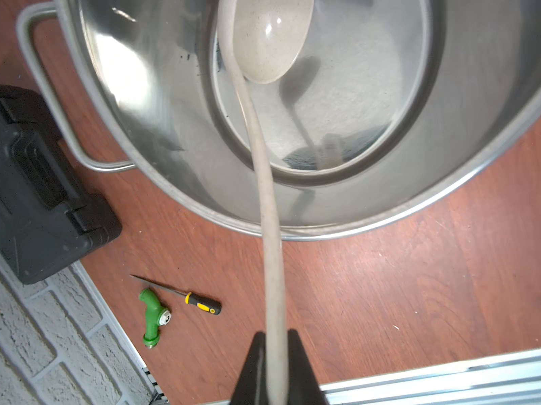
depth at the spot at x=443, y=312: 291 mm
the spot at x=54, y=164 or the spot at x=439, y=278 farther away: the spot at x=54, y=164
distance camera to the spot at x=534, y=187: 235 mm
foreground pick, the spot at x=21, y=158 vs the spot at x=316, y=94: the spot at x=316, y=94
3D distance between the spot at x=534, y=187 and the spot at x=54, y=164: 590 mm
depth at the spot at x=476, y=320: 282 mm
